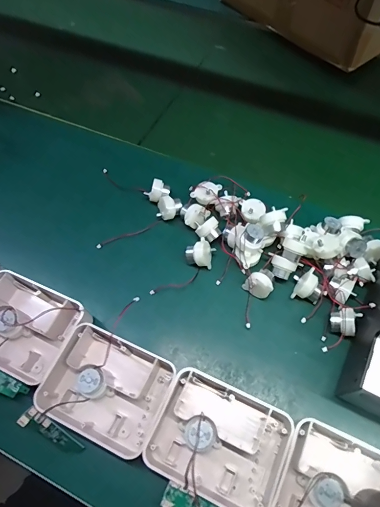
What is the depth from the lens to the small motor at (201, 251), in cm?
46.6
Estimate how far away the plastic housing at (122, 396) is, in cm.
38.8
